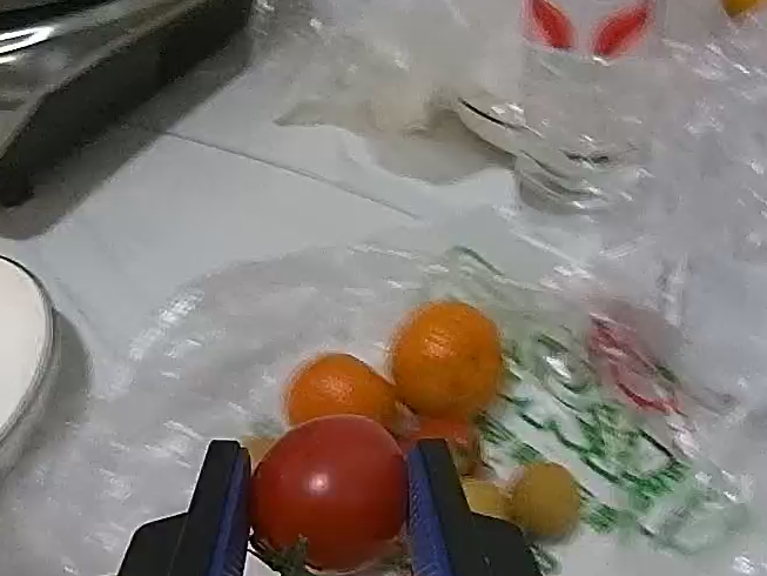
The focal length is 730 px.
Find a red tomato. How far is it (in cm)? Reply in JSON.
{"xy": [332, 484], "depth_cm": 11.1}
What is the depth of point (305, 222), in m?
0.391
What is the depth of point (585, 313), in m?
0.255
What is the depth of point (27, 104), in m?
0.369
